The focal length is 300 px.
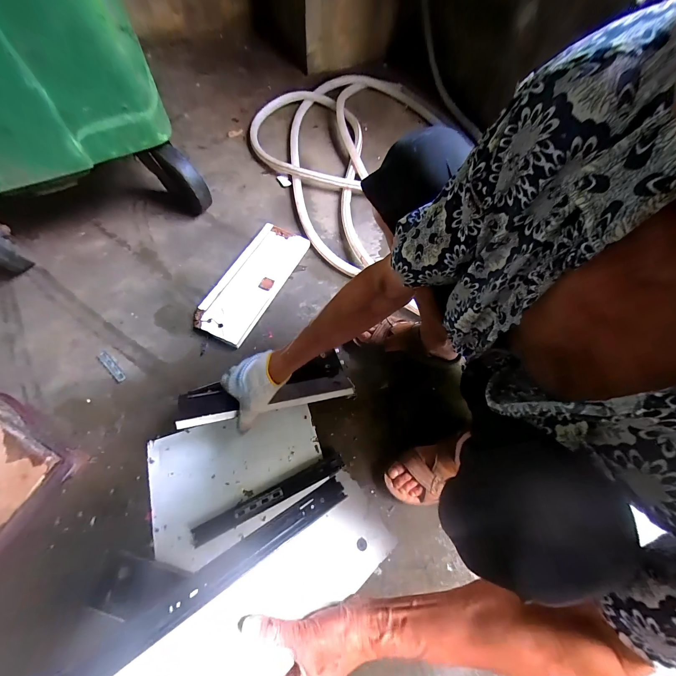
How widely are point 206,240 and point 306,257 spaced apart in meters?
0.307

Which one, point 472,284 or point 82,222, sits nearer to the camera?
point 472,284

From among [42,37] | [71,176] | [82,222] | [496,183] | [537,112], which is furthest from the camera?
[82,222]

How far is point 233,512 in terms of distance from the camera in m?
0.600

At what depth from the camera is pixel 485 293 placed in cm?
30.7

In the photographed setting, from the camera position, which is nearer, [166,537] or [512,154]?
[512,154]

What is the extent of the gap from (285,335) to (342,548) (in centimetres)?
50.6

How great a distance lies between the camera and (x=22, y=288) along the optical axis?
0.782 m

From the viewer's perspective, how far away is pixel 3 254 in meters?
0.733

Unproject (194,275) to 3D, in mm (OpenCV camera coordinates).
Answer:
(-408, -177, 844)

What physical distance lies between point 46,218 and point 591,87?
1242 mm

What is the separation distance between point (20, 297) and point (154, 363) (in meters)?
0.418

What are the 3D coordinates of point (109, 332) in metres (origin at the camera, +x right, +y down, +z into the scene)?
(-0.590, -0.015, 0.764)

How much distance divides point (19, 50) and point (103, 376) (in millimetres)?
631

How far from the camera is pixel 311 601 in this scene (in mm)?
359

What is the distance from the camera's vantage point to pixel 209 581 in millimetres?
339

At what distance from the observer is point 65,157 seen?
67.0cm

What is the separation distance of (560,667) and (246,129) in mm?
1497

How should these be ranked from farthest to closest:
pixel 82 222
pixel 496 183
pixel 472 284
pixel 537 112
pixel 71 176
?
pixel 82 222 → pixel 71 176 → pixel 472 284 → pixel 496 183 → pixel 537 112

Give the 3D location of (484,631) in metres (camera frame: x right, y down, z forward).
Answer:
(0.151, 0.301, 0.303)

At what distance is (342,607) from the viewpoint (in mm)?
342

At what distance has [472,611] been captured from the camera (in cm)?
31.9

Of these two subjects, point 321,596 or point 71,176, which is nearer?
point 321,596
